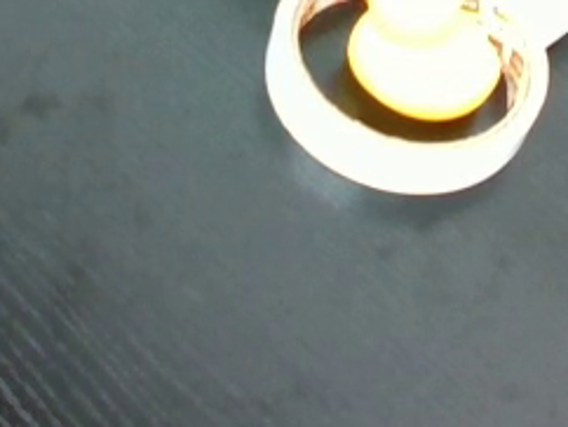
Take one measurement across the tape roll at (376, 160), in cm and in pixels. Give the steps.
Actual size ~ 9.2 cm
Opposite edges: (273, 32), (541, 108)
Size in the image = sqrt((541 - 273)**2 + (108 - 32)**2) = 279 px
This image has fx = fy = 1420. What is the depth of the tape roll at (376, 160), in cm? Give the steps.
Distance = focal length * actual size / size in the image = 1420 * 9.2 / 279 = 46.8 cm
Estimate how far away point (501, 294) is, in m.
0.448
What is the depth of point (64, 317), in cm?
42.0
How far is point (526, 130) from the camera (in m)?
0.488
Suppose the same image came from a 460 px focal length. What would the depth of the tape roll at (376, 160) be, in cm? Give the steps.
Distance = focal length * actual size / size in the image = 460 * 9.2 / 279 = 15.2 cm
